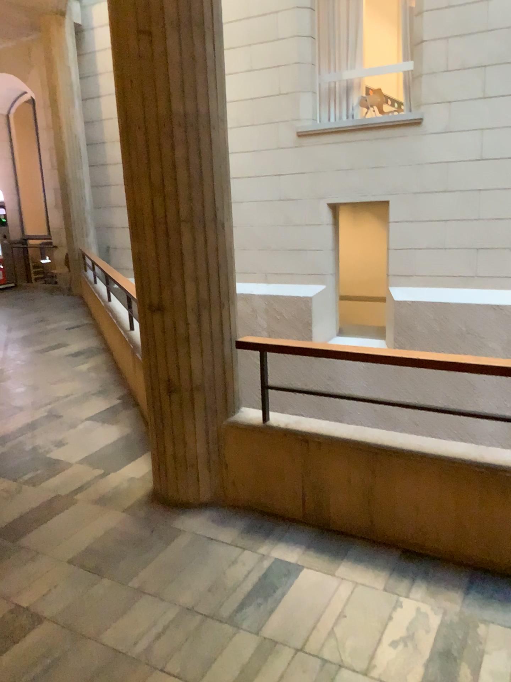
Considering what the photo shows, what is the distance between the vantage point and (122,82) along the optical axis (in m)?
2.62

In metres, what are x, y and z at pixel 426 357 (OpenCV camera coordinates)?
(0.76, 0.10, 2.49)

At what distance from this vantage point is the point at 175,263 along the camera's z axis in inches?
110

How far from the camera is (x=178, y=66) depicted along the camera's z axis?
2.59 metres

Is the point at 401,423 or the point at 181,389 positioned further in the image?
the point at 181,389

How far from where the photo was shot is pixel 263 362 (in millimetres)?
2990

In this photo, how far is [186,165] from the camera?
106 inches

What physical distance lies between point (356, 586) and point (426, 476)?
1.84 feet

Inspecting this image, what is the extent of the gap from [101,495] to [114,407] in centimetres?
137

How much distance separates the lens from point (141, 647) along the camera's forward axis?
213 cm

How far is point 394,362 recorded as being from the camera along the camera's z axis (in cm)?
257

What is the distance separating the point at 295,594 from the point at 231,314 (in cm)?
143

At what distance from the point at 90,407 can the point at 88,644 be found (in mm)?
2577

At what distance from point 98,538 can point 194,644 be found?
0.91m

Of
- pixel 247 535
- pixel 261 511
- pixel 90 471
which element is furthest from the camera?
pixel 90 471

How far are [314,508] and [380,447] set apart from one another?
509mm

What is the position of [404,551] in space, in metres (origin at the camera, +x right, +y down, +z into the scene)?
(0.70, 1.02, 2.64)

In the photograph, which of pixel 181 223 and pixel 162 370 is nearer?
pixel 181 223

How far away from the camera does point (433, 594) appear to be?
2.34m

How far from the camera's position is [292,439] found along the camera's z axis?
287cm

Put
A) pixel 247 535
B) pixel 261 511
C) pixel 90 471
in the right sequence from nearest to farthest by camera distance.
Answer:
pixel 247 535 < pixel 261 511 < pixel 90 471

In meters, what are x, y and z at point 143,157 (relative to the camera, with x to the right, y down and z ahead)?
(-0.53, -0.84, 2.70)
